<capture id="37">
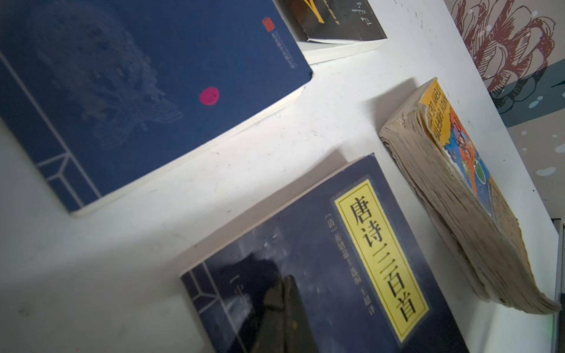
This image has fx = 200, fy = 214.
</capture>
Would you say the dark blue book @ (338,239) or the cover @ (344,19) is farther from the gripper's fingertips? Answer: The cover
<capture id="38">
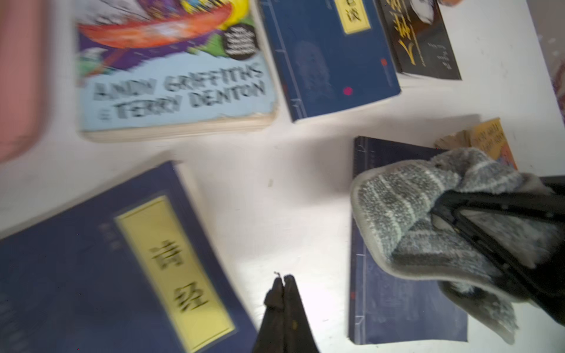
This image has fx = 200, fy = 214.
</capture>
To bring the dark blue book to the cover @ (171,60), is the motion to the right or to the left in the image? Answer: Left
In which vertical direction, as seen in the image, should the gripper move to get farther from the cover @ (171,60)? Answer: Down
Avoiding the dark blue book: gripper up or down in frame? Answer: Down
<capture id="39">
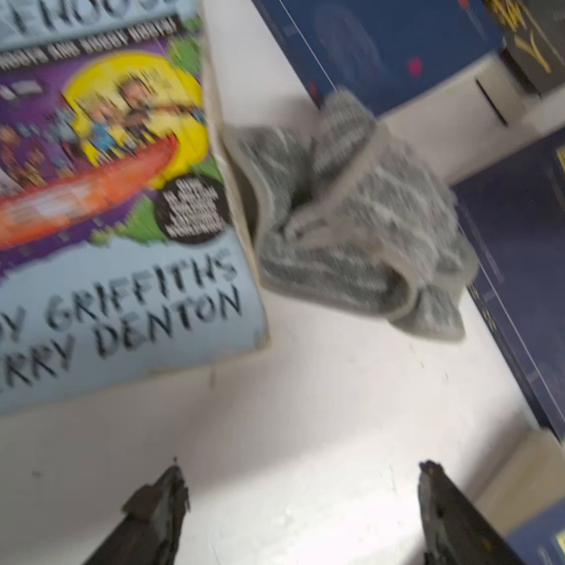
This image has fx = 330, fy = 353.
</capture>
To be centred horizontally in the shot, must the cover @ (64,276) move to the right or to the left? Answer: Right
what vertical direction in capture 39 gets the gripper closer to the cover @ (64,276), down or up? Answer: Up
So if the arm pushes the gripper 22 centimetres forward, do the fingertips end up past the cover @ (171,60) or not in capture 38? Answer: Yep
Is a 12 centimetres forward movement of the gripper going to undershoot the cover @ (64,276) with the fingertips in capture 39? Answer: Nope
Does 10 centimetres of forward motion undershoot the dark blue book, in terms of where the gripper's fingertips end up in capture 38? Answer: Yep
